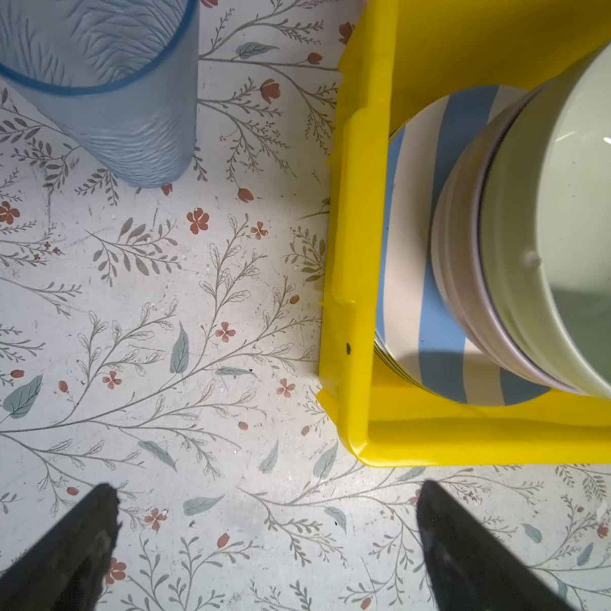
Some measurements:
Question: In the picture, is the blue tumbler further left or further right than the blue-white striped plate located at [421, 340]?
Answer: left

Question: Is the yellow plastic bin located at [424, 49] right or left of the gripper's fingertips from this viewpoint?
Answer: right

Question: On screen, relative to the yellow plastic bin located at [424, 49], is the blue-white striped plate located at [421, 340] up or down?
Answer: down

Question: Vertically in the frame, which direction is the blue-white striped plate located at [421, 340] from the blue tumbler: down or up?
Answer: down

